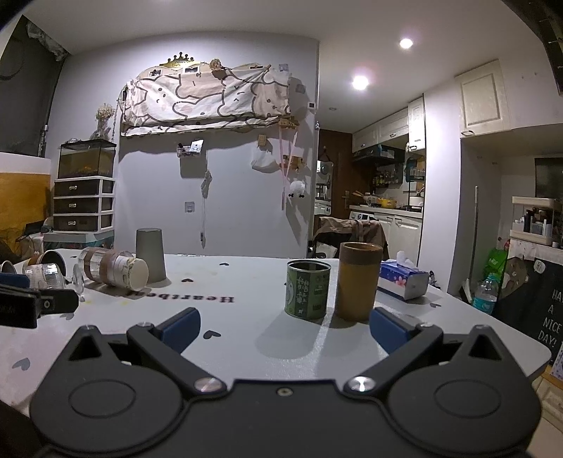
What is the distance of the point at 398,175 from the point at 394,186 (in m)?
0.16

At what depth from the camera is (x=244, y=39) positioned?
3.950 ft

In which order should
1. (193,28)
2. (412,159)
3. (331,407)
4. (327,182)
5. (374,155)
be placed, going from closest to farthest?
(331,407), (193,28), (412,159), (374,155), (327,182)

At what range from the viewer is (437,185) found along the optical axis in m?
1.75

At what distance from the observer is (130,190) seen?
126.0 centimetres

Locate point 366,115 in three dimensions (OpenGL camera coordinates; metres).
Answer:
(0.894, 1.467, -2.640)

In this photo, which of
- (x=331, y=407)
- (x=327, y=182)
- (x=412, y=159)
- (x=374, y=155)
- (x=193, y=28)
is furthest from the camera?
(x=327, y=182)

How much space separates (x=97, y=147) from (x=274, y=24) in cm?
121.5

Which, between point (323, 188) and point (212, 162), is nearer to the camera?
point (212, 162)

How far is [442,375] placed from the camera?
0.05m

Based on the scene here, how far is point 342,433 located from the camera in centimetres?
4.2

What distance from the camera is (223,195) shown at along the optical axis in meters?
1.36

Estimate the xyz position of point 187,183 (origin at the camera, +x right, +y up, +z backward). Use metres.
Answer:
(-0.538, 0.327, -1.315)

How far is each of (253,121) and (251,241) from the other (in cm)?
64.8

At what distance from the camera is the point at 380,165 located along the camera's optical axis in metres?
3.36

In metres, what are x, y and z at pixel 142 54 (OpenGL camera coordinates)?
(-0.897, 1.175, -1.109)

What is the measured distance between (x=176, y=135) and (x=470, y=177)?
6.340 feet

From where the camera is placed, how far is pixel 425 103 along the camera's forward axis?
5.798ft

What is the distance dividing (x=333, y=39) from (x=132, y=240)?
5.700 ft

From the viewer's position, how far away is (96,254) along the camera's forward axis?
0.44 meters

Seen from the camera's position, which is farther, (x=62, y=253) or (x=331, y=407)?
(x=62, y=253)

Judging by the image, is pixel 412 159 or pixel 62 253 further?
pixel 412 159

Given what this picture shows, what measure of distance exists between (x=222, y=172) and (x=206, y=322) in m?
1.10
